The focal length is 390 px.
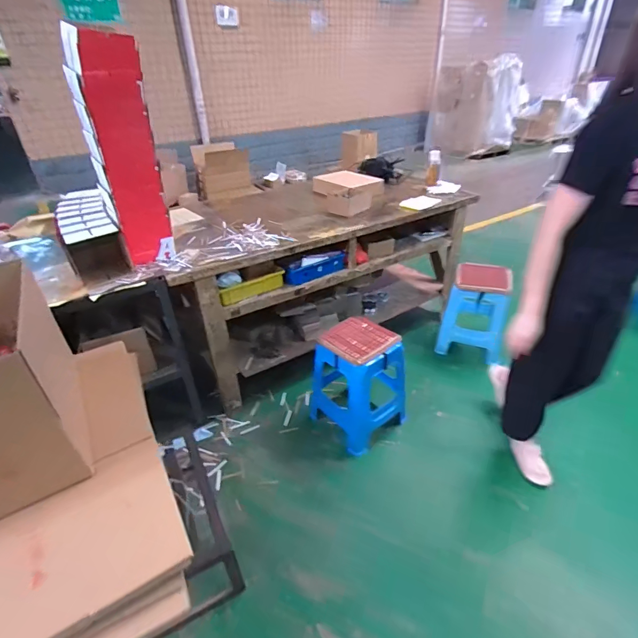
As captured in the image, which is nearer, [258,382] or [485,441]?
[485,441]

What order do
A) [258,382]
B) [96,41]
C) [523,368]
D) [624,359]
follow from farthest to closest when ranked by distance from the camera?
[624,359]
[258,382]
[523,368]
[96,41]

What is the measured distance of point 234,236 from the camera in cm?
174.5

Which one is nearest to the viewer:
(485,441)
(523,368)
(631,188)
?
(631,188)

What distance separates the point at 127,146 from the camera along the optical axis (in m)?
1.269

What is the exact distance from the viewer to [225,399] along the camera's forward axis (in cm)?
185.3

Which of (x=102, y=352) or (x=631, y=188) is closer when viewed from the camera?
(x=631, y=188)

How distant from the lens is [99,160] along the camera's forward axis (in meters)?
1.290

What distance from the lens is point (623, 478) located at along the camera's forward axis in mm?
1530

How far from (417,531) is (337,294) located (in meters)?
1.151

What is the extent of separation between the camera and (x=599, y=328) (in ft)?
4.052

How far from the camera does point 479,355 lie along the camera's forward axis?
2.089m

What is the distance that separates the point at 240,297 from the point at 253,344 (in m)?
0.366

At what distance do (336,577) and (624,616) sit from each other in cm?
97.8

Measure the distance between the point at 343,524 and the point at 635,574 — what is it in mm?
1026

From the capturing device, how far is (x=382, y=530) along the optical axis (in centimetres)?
169.6

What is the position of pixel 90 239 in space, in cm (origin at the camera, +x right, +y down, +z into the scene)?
(-79.9, -27.8, 136.5)

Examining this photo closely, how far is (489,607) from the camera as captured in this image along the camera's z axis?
1.486 metres

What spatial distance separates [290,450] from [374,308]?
926 millimetres

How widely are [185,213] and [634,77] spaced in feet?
6.033

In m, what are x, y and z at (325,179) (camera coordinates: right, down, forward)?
(0.037, -0.779, 2.186)

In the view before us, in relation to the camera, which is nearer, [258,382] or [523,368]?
[523,368]

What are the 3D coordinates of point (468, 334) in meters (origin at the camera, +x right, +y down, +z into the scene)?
(0.797, 0.084, 2.083)
